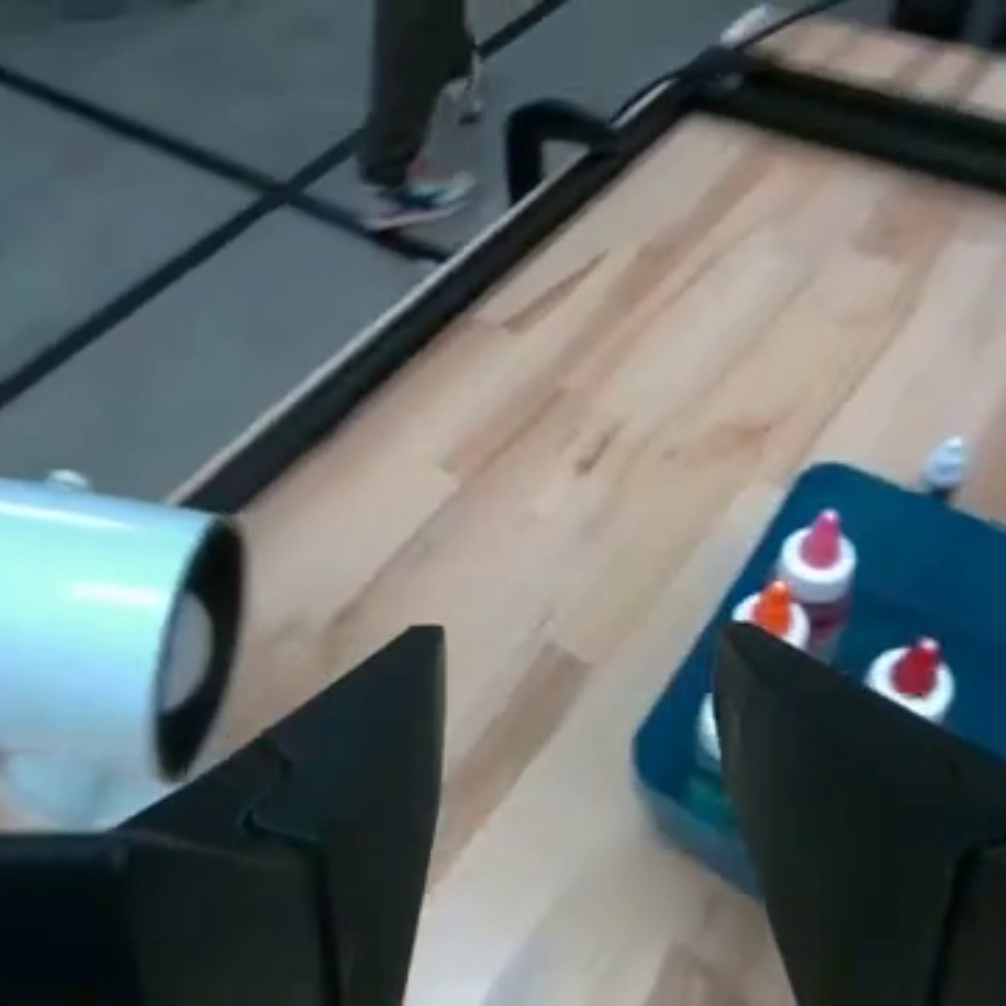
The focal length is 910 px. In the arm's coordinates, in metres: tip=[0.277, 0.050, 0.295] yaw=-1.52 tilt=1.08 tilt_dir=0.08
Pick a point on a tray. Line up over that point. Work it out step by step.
Tray: at (1001, 702)
Where the gripper would land: below the picture
Error right in the picture ~ 0.202 m
Error up in the picture ~ 0.150 m
Picture right, in the arm's axes = (cos(yaw), sin(yaw)) = (cos(-1.52), sin(-1.52)) = (0.051, -0.999)
Picture up, in the arm's axes = (-sin(yaw), cos(yaw)) = (0.999, 0.051)
Move = error right * picture right + error up * picture up = 0.202 * (0.051, -0.999) + 0.150 * (0.999, 0.051) = (0.160, -0.194) m
Target = tip + move = (0.277, 0.050) + (0.160, -0.194) = (0.437, -0.144) m
Distance to move = sqrt(0.160**2 + (-0.194)**2) = 0.251 m
Lined up to begin with (within 0.02 m)? 0.251 >= 0.02, so no
